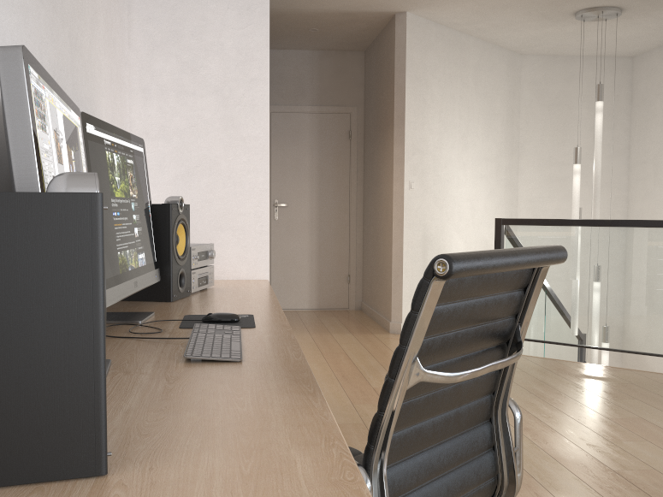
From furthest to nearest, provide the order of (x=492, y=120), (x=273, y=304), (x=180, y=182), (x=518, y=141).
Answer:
(x=518, y=141)
(x=492, y=120)
(x=180, y=182)
(x=273, y=304)

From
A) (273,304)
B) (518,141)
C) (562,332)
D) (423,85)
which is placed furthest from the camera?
(518,141)

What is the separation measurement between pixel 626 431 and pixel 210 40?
2.66m

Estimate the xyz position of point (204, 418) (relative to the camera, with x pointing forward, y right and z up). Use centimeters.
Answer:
(111, -19, -25)

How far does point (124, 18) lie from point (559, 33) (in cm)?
518

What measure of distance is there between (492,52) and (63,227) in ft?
23.9

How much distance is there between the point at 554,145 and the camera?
27.1 ft

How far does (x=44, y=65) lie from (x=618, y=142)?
299 inches

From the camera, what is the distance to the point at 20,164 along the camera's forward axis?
103 cm

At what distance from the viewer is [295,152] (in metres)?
7.90

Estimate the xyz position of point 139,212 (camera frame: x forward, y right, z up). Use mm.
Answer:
(2257, -575, 108)

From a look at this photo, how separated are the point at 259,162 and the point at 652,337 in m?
3.17

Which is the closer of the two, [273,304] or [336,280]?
[273,304]

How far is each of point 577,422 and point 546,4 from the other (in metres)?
3.70

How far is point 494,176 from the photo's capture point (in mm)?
7774

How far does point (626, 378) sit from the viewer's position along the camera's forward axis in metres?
4.88

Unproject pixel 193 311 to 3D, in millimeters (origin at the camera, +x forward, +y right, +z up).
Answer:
(2274, -417, -191)

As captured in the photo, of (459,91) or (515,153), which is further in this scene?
(515,153)

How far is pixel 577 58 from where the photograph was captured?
8.23 metres

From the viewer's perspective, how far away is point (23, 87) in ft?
3.35

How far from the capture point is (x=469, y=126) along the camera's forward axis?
7302 mm

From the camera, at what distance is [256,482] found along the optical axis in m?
0.85

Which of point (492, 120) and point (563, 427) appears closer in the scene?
point (563, 427)
